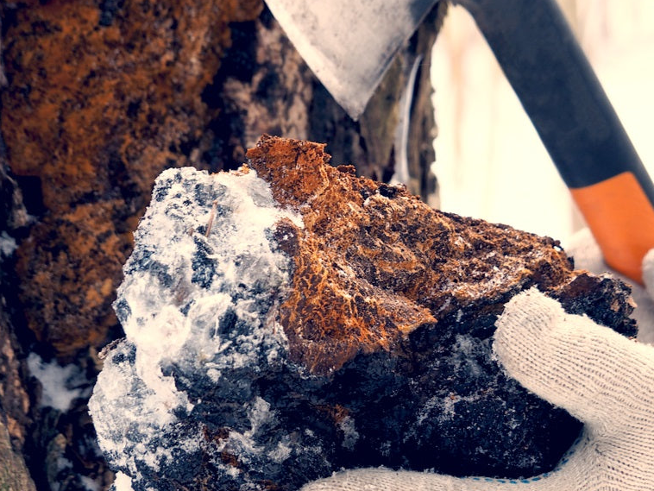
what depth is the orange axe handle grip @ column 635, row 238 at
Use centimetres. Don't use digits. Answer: Forty-five centimetres
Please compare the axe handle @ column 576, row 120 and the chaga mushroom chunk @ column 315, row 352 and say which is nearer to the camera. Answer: The chaga mushroom chunk
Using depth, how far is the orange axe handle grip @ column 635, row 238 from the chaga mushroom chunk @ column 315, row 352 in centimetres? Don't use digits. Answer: Eighteen centimetres
